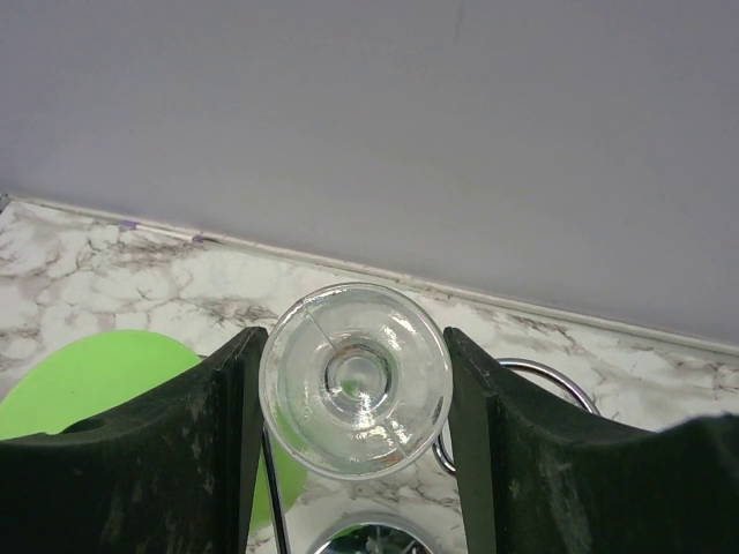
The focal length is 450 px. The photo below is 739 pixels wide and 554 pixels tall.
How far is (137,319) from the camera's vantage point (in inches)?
21.09

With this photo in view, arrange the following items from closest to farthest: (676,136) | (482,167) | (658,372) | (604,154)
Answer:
(676,136) < (604,154) < (482,167) < (658,372)

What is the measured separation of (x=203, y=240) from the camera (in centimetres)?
58.5

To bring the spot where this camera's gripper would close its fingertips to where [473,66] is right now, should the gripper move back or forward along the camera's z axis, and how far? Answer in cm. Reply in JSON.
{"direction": "forward", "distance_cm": 12.8}

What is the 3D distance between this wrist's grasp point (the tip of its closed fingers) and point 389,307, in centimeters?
2.4

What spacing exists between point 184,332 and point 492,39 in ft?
1.441

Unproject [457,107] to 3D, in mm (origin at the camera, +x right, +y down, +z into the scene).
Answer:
(58, -118, 308)

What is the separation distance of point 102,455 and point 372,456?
0.254ft

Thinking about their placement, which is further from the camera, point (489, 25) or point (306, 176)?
point (306, 176)

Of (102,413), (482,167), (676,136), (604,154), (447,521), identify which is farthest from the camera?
(447,521)

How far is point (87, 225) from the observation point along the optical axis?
0.606m

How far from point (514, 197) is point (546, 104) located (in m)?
0.099

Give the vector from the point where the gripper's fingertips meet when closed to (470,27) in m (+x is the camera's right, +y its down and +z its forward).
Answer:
(0.061, -0.164, 0.106)

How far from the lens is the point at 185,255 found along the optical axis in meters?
0.576

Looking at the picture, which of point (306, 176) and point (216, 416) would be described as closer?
point (216, 416)

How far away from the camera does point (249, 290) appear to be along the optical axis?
1.793ft

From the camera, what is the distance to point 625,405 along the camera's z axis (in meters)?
0.461

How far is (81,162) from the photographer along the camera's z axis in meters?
0.522

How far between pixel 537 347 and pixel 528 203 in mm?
187

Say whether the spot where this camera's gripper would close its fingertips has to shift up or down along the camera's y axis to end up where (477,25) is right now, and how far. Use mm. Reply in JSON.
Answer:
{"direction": "up", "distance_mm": 163}

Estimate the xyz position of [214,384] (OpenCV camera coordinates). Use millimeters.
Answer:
(-34, 22, 96)

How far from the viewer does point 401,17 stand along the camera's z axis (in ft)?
0.857

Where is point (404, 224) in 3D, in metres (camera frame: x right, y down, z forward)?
(0.032, -0.056, 0.458)

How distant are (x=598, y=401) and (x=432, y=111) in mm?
343

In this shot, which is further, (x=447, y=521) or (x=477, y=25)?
(x=447, y=521)

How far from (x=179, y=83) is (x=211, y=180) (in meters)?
0.133

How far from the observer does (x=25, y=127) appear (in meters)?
0.488
